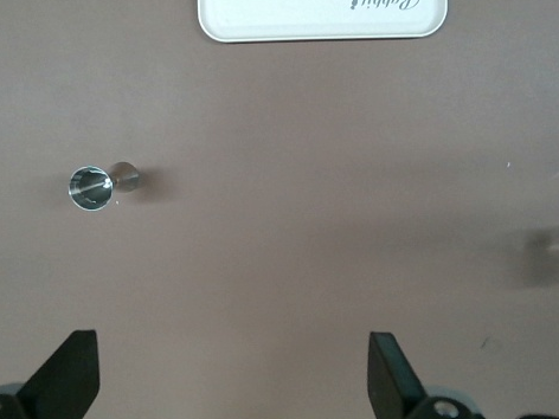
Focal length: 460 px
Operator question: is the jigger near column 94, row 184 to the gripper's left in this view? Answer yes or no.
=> Yes
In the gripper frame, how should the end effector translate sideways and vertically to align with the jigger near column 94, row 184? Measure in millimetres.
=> left 171, up 35
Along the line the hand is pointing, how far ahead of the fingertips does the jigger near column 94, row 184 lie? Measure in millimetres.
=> 333
